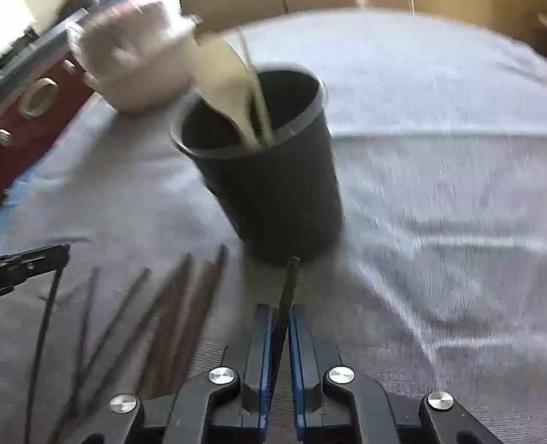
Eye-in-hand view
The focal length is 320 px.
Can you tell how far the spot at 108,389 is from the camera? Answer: Roughly 18.1 cm.
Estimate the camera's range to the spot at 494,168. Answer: Roughly 20.5 cm.
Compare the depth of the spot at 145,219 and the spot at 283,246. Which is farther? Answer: The spot at 145,219.
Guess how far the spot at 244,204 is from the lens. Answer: Roughly 16.2 cm.
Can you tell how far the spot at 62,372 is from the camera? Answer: Roughly 19.7 cm.
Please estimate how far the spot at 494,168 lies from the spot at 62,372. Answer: Roughly 38.1 cm.
